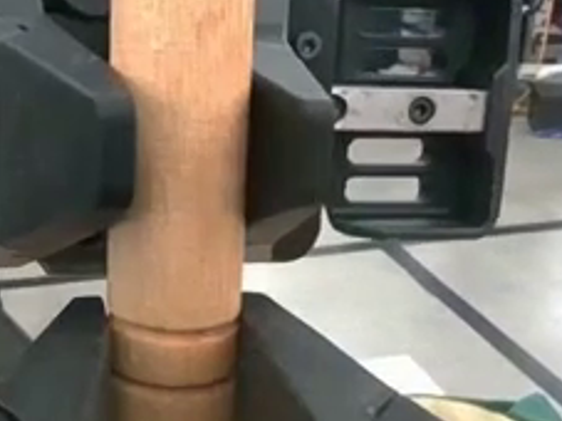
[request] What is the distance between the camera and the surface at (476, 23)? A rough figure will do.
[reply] 19cm
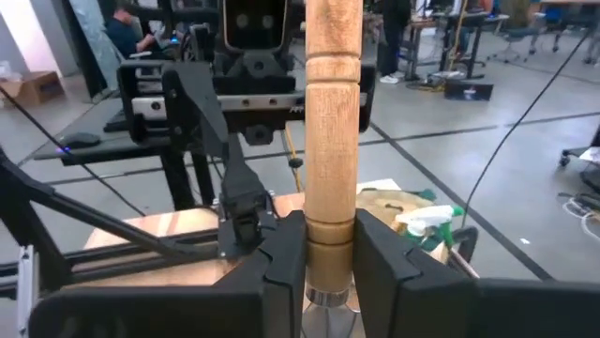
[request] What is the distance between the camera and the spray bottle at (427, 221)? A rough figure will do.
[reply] 46cm
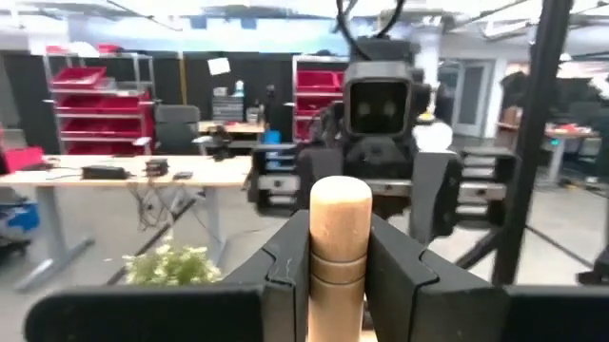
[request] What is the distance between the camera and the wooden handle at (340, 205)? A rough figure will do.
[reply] 8cm
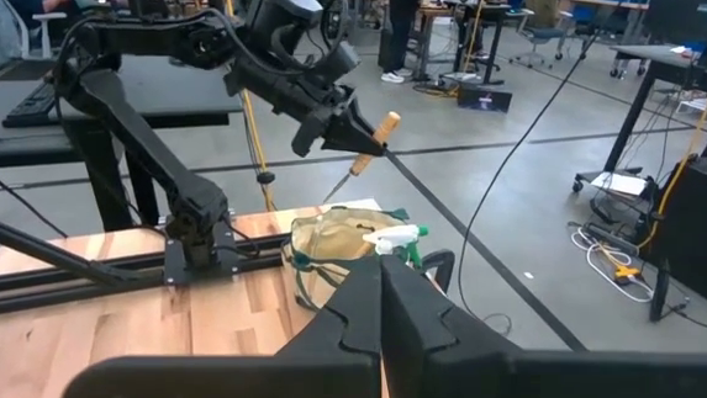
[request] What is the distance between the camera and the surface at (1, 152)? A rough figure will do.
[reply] 91cm
